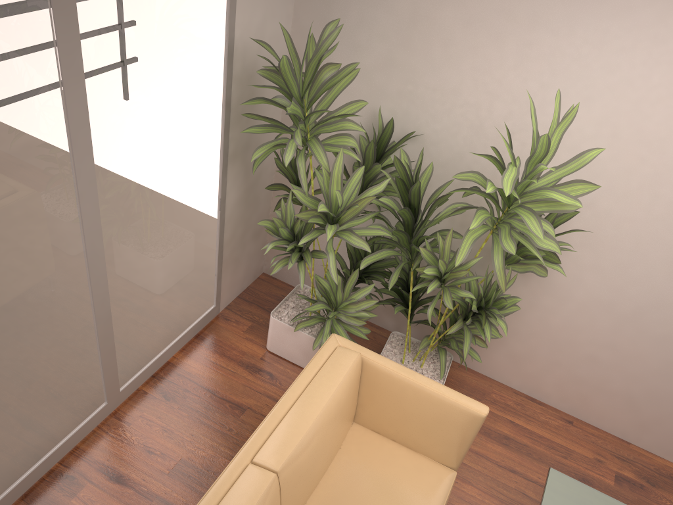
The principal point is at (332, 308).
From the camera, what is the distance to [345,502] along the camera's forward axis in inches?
106

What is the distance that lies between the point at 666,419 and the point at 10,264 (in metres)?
3.69

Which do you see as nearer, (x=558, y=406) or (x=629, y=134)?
(x=629, y=134)

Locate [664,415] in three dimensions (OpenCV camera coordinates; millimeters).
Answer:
(2061, 660, 3603)

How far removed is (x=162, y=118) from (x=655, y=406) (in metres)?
3.28

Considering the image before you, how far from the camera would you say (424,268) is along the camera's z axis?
2.83m

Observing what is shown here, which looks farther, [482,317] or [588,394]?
[588,394]

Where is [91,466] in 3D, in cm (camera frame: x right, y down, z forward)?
(-127, 83, 306)

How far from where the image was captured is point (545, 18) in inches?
108

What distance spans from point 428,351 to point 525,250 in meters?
0.88

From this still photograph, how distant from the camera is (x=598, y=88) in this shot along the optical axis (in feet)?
9.19

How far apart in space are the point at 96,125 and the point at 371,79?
5.35 feet

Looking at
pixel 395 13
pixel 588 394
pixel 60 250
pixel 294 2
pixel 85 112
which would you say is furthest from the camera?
pixel 588 394

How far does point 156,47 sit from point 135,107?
260 mm

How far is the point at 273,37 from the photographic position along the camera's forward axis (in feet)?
10.5

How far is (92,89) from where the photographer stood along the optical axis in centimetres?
220

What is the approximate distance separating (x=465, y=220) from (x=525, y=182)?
1.15 meters

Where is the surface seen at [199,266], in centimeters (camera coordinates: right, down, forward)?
(-81, -26, 353)

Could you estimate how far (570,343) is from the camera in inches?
143

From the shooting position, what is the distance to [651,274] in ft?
10.4

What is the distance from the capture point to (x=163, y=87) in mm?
2554

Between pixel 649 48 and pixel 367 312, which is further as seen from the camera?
pixel 367 312

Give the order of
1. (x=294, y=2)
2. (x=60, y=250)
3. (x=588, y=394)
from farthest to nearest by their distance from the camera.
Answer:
(x=588, y=394)
(x=294, y=2)
(x=60, y=250)
